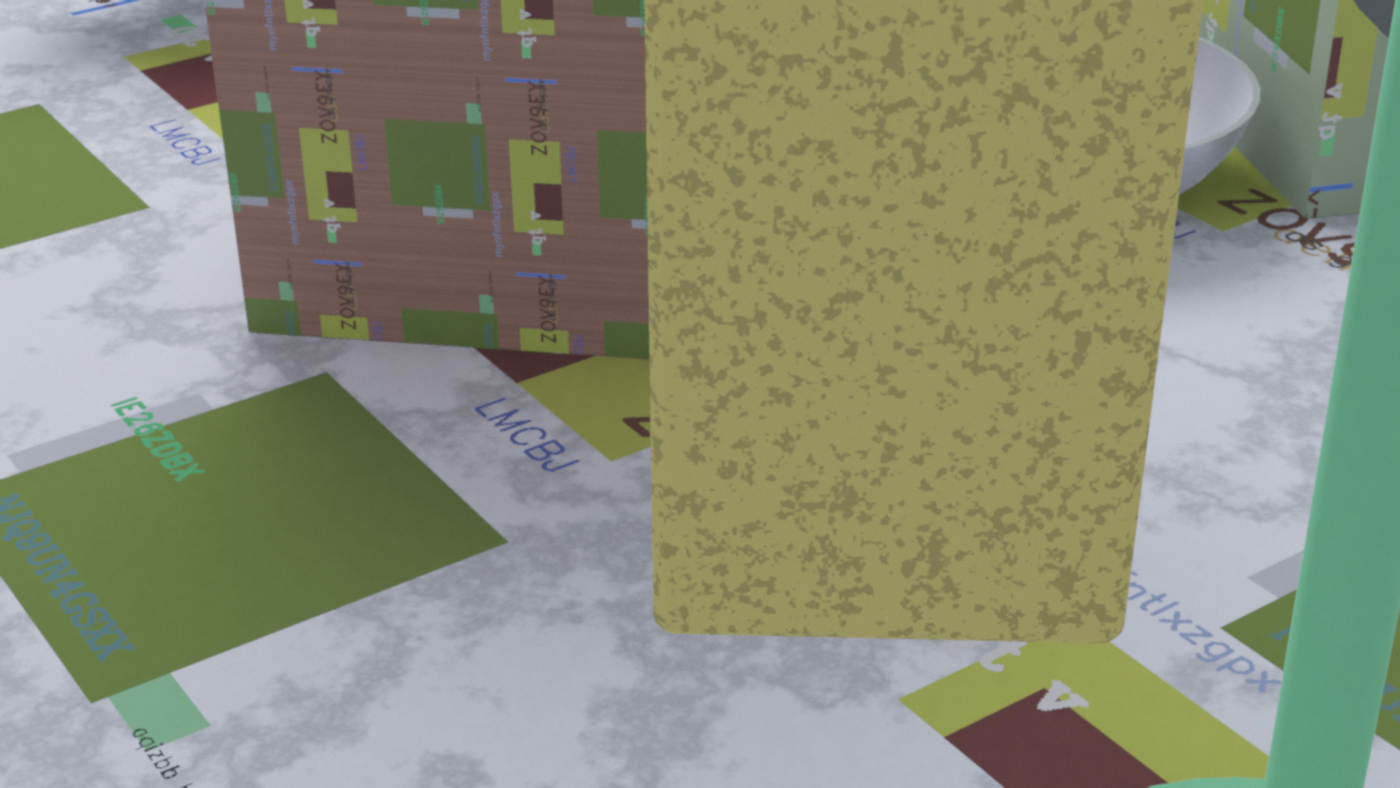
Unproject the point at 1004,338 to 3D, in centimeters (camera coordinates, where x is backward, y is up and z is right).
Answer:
(-29.9, 0.8, 4.2)

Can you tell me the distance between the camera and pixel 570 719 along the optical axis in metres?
0.636

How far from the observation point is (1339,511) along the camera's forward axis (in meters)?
0.460

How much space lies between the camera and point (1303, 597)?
0.478 metres

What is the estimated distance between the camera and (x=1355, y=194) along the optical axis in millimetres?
902

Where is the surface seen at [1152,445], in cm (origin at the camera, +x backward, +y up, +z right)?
(-75.9, -1.8, 15.7)

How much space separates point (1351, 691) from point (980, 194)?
0.783 feet

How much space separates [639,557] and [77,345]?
0.255 meters

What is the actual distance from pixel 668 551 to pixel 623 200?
0.468 metres

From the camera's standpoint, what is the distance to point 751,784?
612 millimetres

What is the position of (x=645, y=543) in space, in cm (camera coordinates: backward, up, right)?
(-71.1, -4.9, -1.8)

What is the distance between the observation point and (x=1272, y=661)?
65.7 centimetres

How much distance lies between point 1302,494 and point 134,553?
0.386 m

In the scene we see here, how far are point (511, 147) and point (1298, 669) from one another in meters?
0.380

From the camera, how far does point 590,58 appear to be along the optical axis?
0.751 meters

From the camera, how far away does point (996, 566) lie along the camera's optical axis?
1.045 feet

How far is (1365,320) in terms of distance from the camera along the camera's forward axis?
1.434ft

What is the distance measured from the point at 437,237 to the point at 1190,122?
341 mm

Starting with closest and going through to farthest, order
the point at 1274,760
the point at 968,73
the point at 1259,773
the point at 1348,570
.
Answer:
the point at 968,73
the point at 1348,570
the point at 1274,760
the point at 1259,773

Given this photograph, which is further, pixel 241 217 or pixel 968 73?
pixel 241 217

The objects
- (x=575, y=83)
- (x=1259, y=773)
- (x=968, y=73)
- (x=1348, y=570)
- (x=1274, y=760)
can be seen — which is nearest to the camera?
(x=968, y=73)

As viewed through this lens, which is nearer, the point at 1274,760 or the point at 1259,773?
the point at 1274,760
